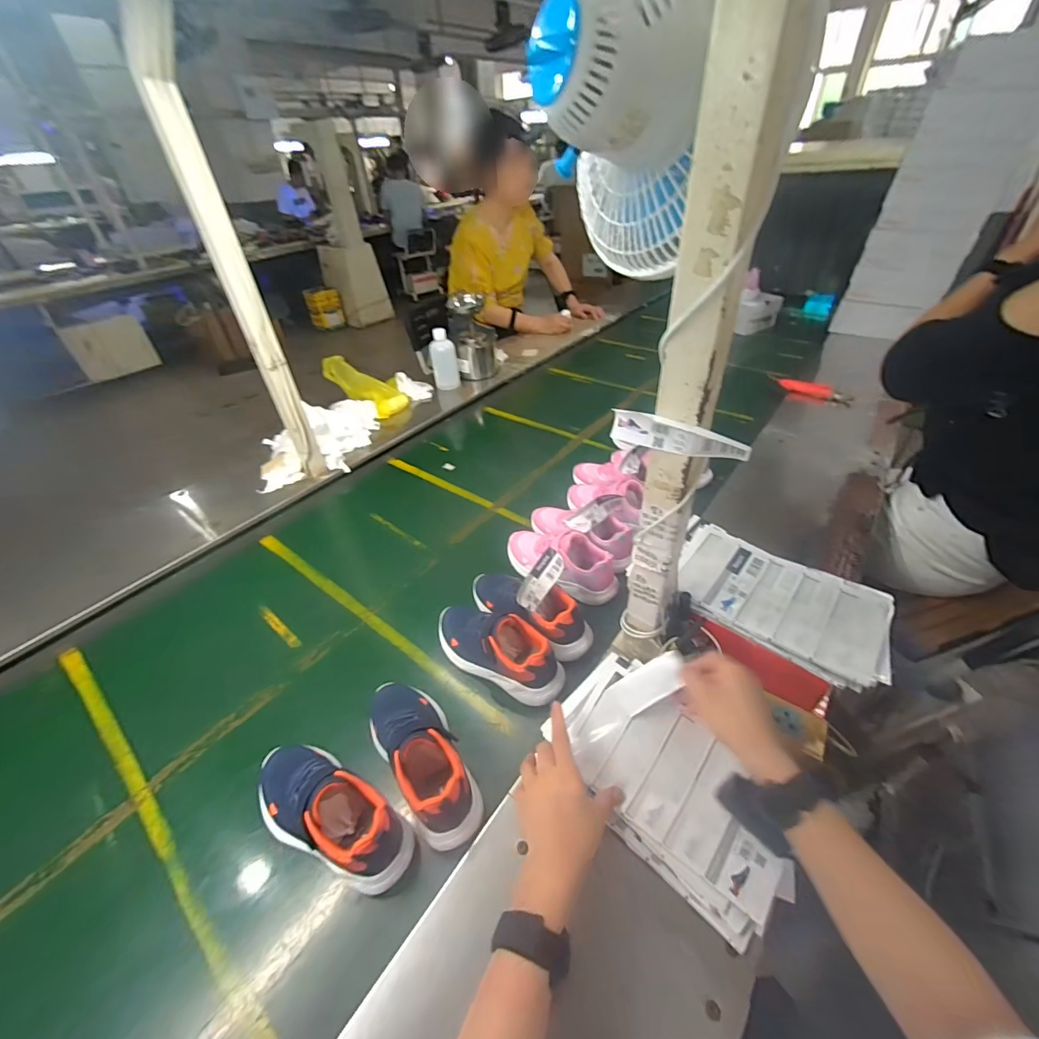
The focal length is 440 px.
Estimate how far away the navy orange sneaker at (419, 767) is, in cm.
53.5
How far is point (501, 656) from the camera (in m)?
0.61
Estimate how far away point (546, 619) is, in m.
0.64
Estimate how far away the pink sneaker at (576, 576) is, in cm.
77.2
